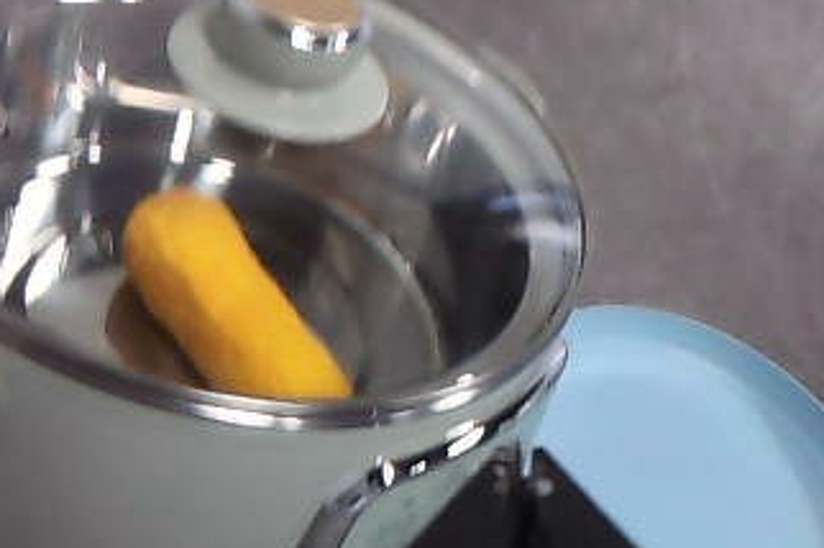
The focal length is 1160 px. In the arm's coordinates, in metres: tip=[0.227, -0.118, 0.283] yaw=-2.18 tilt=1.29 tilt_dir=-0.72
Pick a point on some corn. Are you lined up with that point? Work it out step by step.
Corn: pixel (234, 300)
Where the gripper would land if lowered vertically: below the picture
Error right in the picture ~ -0.039 m
Error up in the picture ~ 0.214 m
Picture right, in the arm's axes = (cos(yaw), sin(yaw)) = (cos(-2.18), sin(-2.18)) = (-0.572, -0.820)
Picture up, in the arm's axes = (-sin(yaw), cos(yaw)) = (0.820, -0.572)
Move = error right * picture right + error up * picture up = -0.039 * (-0.572, -0.820) + 0.214 * (0.820, -0.572) = (0.198, -0.090) m
Goal = tip + move = (0.227, -0.118) + (0.198, -0.090) = (0.425, -0.208) m
Distance to move = sqrt(0.198**2 + (-0.090)**2) = 0.217 m
Lined up (within 0.02 m)? 0.217 >= 0.02, so no
